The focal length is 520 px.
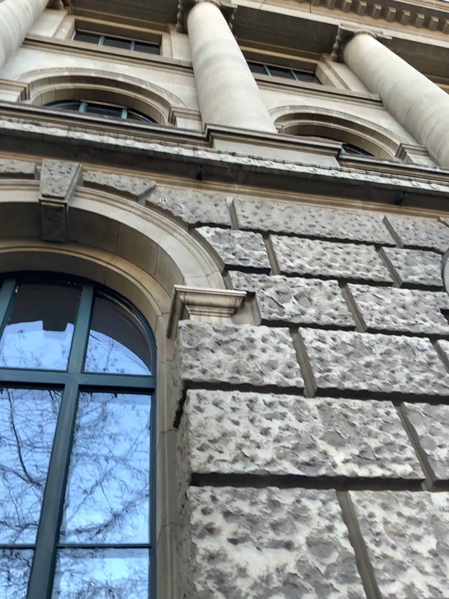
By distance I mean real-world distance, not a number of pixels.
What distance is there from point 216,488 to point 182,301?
1.25m

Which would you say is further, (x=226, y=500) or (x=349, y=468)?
(x=349, y=468)

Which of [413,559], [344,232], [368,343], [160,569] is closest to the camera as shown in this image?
[413,559]

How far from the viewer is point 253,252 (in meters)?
3.57

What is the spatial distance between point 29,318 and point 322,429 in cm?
289

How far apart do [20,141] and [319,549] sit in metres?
3.61

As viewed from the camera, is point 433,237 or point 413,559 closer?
point 413,559

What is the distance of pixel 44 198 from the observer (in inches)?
146

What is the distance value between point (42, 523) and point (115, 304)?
2.00 meters

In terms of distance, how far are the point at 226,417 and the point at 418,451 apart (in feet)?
3.06

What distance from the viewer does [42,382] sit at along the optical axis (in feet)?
10.3

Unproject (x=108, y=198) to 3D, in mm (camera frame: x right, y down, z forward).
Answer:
(-853, -744, 3839)

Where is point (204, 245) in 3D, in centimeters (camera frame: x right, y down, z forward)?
(-14, -37, 354)

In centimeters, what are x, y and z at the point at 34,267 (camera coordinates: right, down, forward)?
(-136, -23, 374)

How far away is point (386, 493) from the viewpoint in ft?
7.50

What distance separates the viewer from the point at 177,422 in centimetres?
244

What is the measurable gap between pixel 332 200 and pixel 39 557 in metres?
3.34

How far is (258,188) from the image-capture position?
4365 millimetres

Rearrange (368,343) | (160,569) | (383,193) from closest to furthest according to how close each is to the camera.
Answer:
(160,569)
(368,343)
(383,193)

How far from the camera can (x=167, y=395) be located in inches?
113

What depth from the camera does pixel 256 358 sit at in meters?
2.75

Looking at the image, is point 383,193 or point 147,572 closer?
point 147,572

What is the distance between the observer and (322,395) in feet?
8.65
